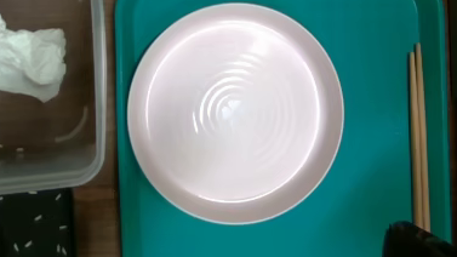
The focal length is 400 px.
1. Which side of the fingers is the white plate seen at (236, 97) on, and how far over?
It comes to 3.6 cm to the right.
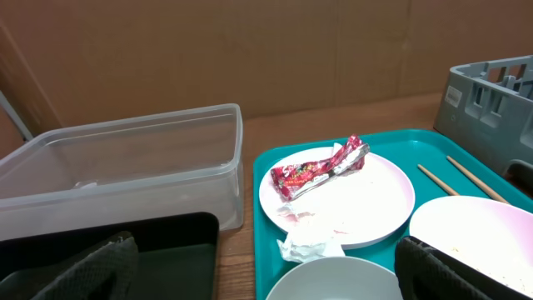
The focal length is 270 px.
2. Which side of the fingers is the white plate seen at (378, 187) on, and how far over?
It comes to 14.4 cm to the right.
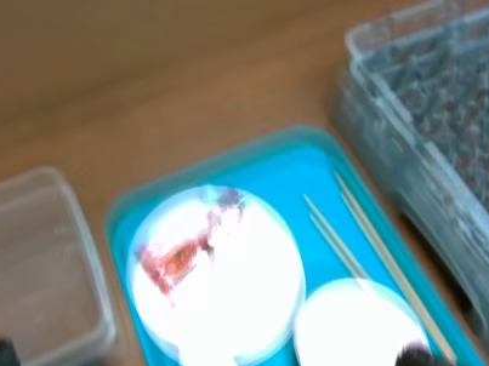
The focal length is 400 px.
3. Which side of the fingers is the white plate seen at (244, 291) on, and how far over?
It comes to 4.0 cm to the right.
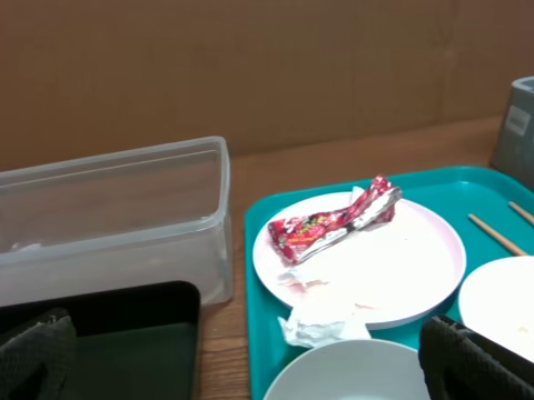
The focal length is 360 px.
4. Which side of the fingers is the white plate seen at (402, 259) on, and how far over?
It comes to 14.2 cm to the right.
